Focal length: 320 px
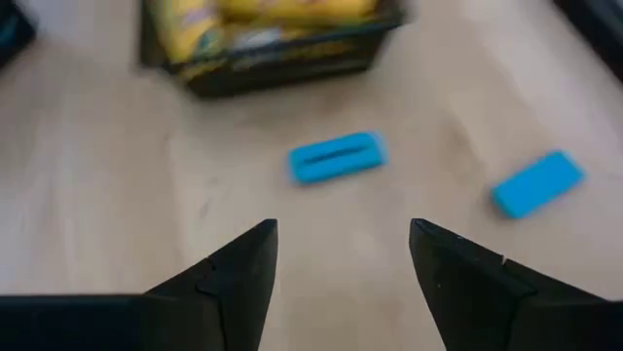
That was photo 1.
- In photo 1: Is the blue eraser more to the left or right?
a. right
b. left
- a. right
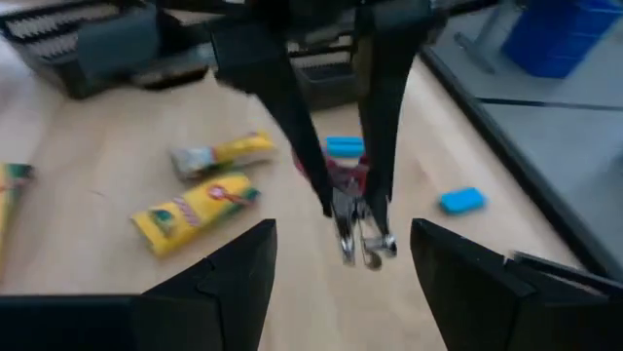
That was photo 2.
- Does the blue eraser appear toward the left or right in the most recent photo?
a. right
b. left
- a. right
